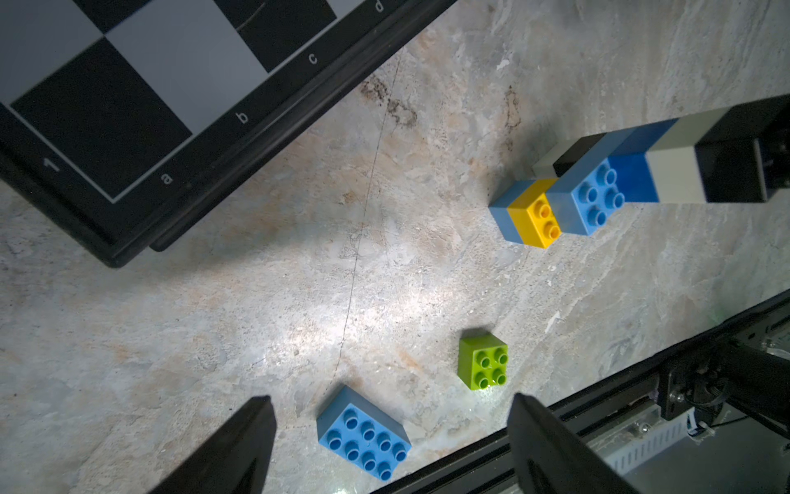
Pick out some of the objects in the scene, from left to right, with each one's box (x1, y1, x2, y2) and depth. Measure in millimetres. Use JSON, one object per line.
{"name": "chessboard", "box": [0, 0, 403, 246], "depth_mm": 106}
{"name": "blue toy brick", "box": [317, 386, 411, 481], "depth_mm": 180}
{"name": "green toy brick", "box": [458, 333, 509, 390], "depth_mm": 209}
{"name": "blue toy brick", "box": [489, 180, 535, 243], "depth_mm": 201}
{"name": "yellow toy brick", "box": [507, 179, 562, 249], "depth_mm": 179}
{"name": "blue toy brick", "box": [546, 128, 634, 236], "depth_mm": 165}
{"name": "blue toy brick", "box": [608, 119, 677, 203], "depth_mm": 160}

